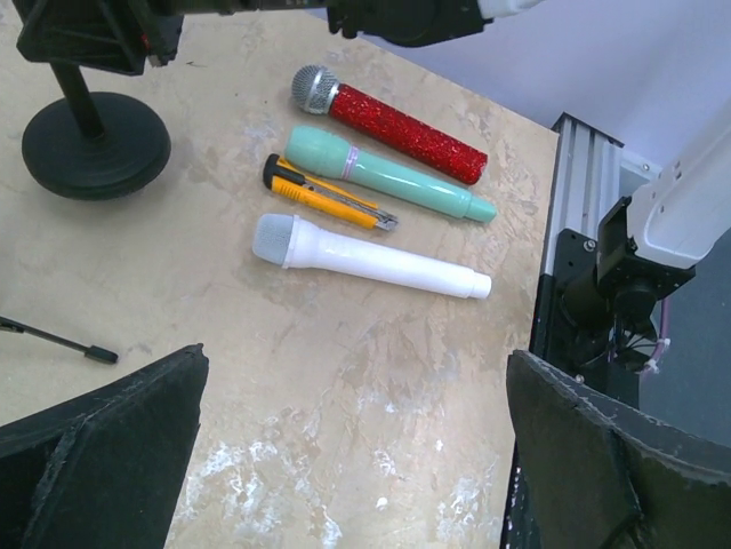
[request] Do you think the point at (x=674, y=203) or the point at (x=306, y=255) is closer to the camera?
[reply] The point at (x=674, y=203).
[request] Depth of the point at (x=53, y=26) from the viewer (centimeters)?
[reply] 31.1 cm.
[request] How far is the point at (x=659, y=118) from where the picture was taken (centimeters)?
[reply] 63.7 cm.
